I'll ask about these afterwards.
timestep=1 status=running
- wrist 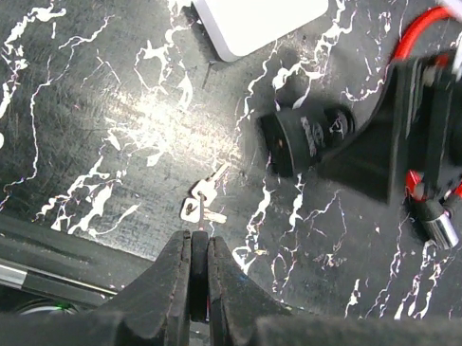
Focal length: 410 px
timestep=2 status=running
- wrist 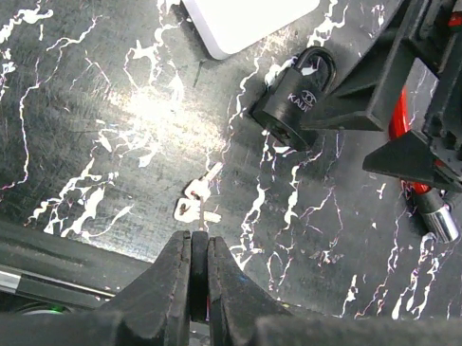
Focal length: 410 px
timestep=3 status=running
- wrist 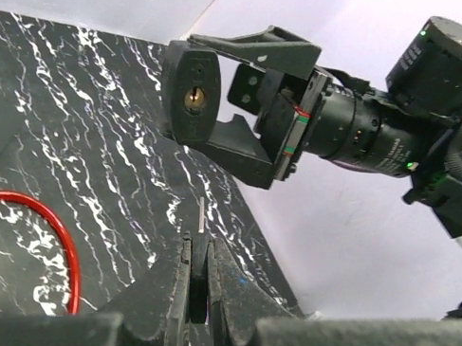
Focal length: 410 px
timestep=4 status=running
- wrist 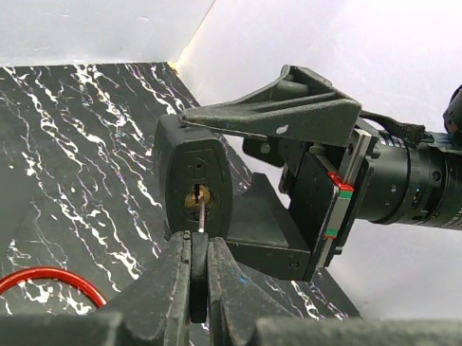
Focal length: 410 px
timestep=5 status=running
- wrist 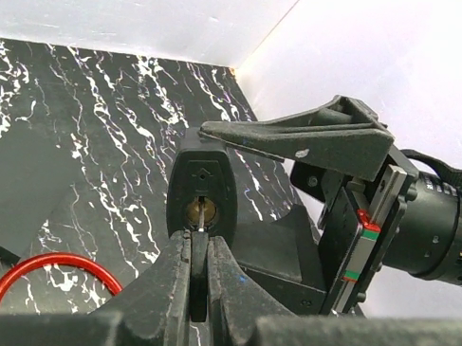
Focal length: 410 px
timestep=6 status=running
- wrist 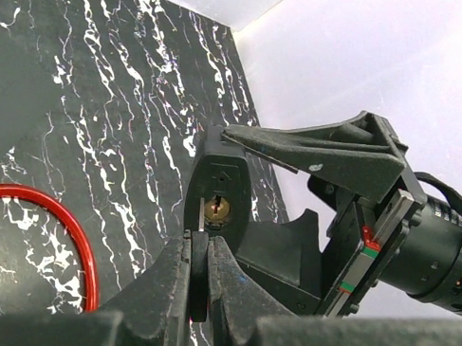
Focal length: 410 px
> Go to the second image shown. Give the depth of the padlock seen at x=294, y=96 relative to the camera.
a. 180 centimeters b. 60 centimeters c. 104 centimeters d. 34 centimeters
d
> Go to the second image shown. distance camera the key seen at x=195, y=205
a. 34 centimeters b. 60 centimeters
a
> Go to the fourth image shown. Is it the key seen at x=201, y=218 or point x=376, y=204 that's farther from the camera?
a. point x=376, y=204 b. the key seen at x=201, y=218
a
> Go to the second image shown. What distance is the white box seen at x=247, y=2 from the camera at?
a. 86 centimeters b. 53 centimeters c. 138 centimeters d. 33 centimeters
d
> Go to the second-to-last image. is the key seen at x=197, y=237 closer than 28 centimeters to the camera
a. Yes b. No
a
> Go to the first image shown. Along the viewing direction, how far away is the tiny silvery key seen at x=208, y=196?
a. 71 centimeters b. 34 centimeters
b
